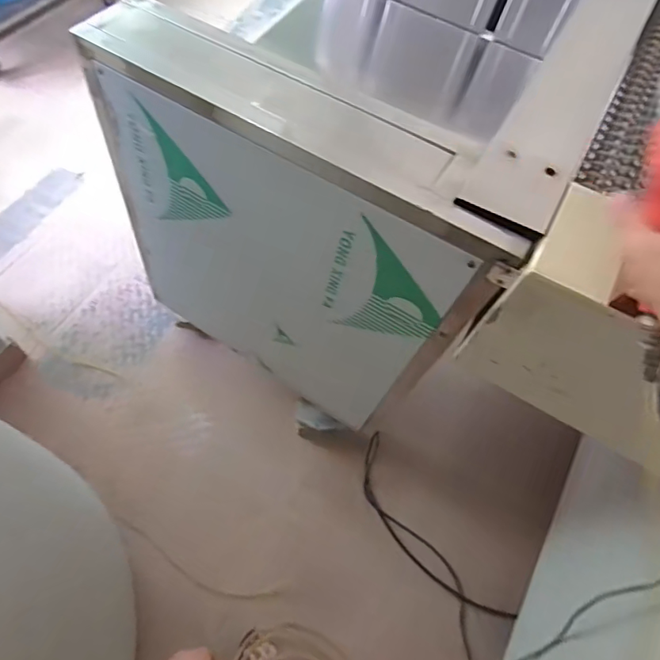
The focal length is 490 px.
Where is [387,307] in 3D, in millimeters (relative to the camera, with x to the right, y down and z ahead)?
(84, -36, 786)

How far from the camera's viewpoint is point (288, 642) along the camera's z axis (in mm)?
1165

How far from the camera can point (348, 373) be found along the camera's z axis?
4.286 ft

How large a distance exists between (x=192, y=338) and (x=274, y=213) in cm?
73.0

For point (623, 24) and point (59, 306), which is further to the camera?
point (59, 306)

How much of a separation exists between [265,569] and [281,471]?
253 millimetres

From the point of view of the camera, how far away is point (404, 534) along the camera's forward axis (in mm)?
1384

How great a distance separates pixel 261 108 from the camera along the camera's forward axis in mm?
824

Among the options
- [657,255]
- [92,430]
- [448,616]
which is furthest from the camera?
[92,430]

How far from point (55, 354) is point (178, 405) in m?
0.42

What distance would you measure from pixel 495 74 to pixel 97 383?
4.716 ft

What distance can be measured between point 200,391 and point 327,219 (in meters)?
0.82

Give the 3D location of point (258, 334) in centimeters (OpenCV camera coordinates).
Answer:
(-19.0, 1.2, 125.2)

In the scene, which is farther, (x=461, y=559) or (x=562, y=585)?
(x=461, y=559)

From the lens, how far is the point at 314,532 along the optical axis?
1.37m

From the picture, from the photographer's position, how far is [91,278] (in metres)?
1.63

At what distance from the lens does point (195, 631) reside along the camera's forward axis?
121.8 centimetres

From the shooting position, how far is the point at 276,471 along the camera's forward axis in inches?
54.71

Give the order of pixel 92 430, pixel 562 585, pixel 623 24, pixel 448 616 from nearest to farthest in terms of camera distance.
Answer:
pixel 623 24, pixel 562 585, pixel 448 616, pixel 92 430

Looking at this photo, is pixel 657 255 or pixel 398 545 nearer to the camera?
pixel 657 255

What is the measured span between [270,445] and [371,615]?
49.2 cm

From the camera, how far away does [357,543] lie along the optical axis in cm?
138.0

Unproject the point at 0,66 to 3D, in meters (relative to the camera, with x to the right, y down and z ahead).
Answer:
(-1.618, -1.292, 2.150)
